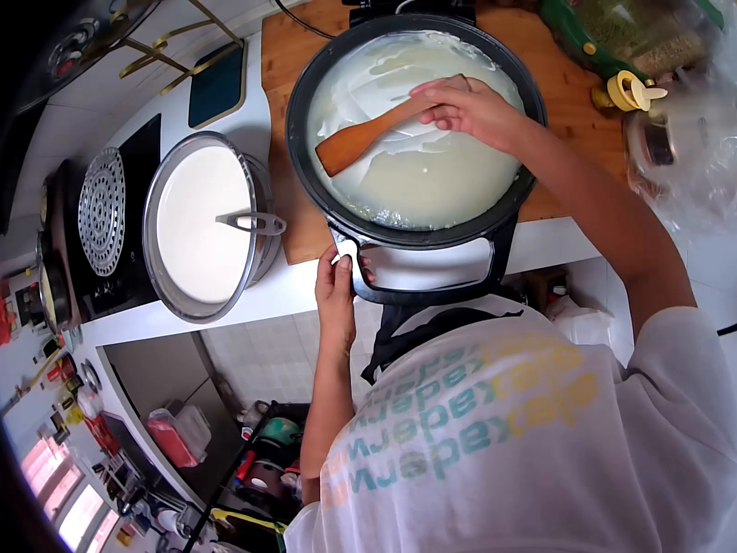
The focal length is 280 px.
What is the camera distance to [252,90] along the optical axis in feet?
1.405

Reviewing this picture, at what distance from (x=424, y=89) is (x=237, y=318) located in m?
0.524

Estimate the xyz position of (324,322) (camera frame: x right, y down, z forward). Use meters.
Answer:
(-0.056, 0.056, 0.346)

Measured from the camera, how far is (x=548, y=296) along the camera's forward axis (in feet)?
2.942

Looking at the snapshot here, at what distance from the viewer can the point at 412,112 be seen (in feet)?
0.892

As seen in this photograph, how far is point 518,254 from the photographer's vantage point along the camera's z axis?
0.446 m

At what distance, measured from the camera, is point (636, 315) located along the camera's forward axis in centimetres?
17.0

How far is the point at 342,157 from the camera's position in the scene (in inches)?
13.25

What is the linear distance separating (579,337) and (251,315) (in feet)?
2.884

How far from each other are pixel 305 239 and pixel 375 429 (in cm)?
30.3

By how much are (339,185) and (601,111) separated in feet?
1.571

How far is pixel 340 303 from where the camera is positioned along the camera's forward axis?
33.6cm

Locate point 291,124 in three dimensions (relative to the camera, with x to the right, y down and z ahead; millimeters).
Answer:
(-109, -198, 328)

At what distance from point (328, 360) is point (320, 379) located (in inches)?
1.11

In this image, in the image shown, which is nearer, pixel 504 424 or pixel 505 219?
pixel 504 424

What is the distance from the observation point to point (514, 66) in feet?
0.896

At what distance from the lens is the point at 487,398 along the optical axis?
6.41 inches

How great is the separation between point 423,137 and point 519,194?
14.4 cm

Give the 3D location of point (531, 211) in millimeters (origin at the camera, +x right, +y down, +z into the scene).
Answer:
(249, -104, 378)
